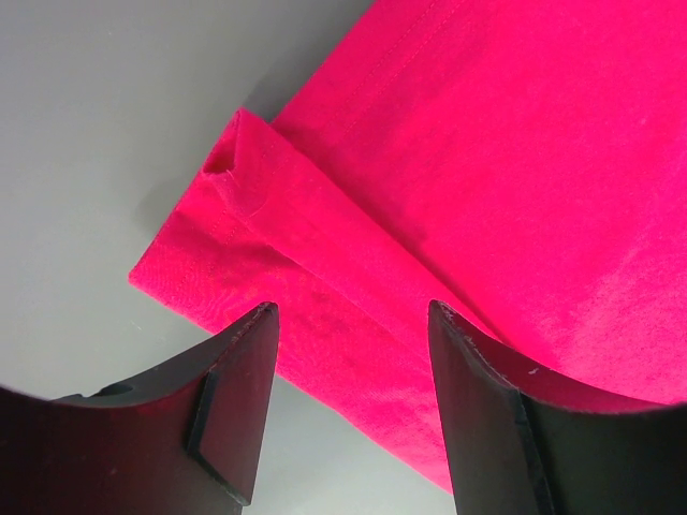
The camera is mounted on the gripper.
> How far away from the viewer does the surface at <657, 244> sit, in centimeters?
Roughly 16.7 cm.
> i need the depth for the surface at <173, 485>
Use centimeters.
Roughly 6.8 cm.
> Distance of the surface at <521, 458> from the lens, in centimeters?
Roughly 6.6 cm.
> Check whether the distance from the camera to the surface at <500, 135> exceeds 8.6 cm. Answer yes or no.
Yes.
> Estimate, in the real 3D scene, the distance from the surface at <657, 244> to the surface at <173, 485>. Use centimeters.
Roughly 18.7 cm.
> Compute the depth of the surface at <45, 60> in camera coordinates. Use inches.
Roughly 5.6 in.
